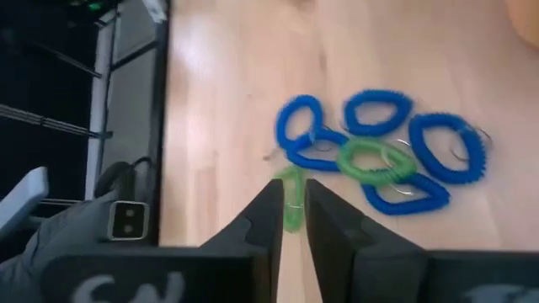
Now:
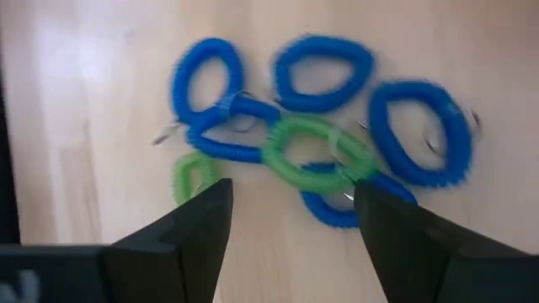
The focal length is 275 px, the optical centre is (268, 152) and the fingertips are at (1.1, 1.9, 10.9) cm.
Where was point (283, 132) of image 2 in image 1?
[350, 148]
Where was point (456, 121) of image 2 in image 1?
[472, 138]
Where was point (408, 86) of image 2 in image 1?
[434, 116]
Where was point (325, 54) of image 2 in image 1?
[378, 100]
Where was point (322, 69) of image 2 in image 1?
[376, 109]
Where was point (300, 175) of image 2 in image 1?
[362, 174]
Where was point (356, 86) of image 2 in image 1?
[401, 118]
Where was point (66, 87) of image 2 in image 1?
[203, 132]
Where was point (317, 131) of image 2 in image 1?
[373, 147]
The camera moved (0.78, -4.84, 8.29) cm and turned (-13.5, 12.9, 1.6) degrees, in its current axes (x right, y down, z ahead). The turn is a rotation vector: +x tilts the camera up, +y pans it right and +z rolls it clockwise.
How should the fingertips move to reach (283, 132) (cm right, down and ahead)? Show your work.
Same point in image 1: (350, 148)
Lens distortion: small
Without the rotation = (350, 148) rotated by (13.5, -12.9, -1.6) degrees = (286, 82)
Shift in y = 82 - 132 = -50 px
Pixels from centre = 82 - 152 = -70 px
Depth = (focal length · move down - pixels from centre · move ahead) / shift = (275 · (-4.84) - (-70) · 8.29) / (-50) = (-1331 - (-580.3)) / (-50) = -750.7 / (-50) = 15.0 cm
Right of the camera = (x - centre x) · depth / focal length = (283 - 268) · 15.0 / 275 = 0.8 cm
Down from the camera = (y - centre y) · depth / focal length = (132 - 152) · 15.0 / 275 = -1.1 cm
Offset = (right, down, depth) - fingertips = (0.8, -1.1, 15.0) - (1.1, 1.9, 10.9) = (-0.3, -3.0, 4.1) cm
Between the fingers? no
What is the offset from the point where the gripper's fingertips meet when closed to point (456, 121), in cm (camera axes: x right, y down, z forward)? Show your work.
Same point in image 1: (472, 138)
Lens distortion: small
Without the rotation = (472, 138) rotated by (13.5, -12.9, -1.6) degrees = (393, 72)
Shift in x = 393 - 456 = -63 px
Pixels from centre = 393 - 268 = 125 px
Depth = (focal length · move right - pixels from centre · move ahead) / shift = (275 · 0.78 - 125 · 8.29) / (-63) = (214.5 - 1036.25) / (-63) = -821.75 / (-63) = 13.0 cm
Right of the camera = (x - centre x) · depth / focal length = (456 - 268) · 13.0 / 275 = 8.9 cm
Down from the camera = (y - centre y) · depth / focal length = (121 - 152) · 13.0 / 275 = -1.5 cm
Offset = (right, down, depth) - fingertips = (8.9, -1.5, 13.0) - (1.1, 1.9, 10.9) = (7.8, -3.4, 2.1) cm
Between the fingers? no
